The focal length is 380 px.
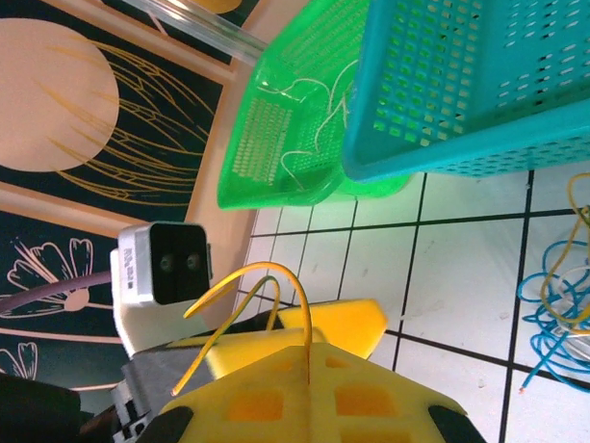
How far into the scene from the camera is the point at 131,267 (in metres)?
0.187

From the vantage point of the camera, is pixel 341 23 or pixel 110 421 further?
pixel 341 23

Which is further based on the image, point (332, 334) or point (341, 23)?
point (341, 23)

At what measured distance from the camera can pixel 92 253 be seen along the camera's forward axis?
0.648m

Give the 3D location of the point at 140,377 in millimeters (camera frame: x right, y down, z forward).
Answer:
(-56, 57, 137)

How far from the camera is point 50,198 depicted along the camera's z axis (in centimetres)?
62.4

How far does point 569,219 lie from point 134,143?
66.4 cm

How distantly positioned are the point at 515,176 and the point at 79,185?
0.644 m

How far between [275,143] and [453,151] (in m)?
0.476

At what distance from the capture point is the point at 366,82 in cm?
28.8

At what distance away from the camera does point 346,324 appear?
7.46 inches

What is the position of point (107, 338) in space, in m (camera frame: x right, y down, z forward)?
(-0.322, 0.201, 0.649)

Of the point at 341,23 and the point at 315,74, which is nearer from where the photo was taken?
the point at 341,23

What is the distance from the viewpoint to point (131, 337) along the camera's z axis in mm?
184

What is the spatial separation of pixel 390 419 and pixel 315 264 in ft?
1.383

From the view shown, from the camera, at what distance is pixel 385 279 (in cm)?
36.2

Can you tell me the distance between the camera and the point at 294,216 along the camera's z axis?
22.45 inches
